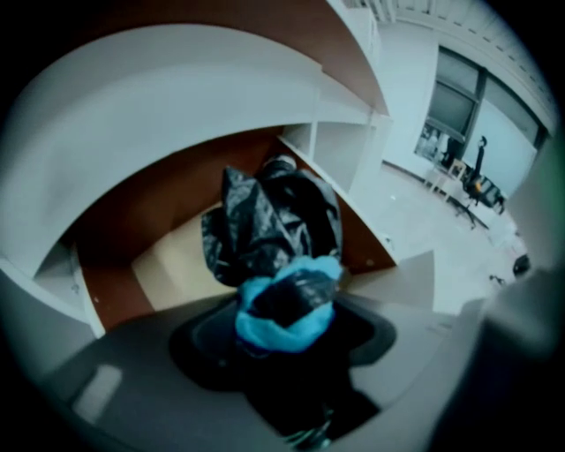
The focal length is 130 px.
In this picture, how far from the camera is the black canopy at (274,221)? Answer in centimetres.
about 9.4cm
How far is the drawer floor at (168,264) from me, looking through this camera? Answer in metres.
about 0.142m
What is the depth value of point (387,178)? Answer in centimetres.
about 150.8cm
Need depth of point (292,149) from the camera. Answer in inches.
about 6.9in
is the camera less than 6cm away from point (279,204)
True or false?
false
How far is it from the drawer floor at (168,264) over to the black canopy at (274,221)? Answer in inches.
about 6.5in
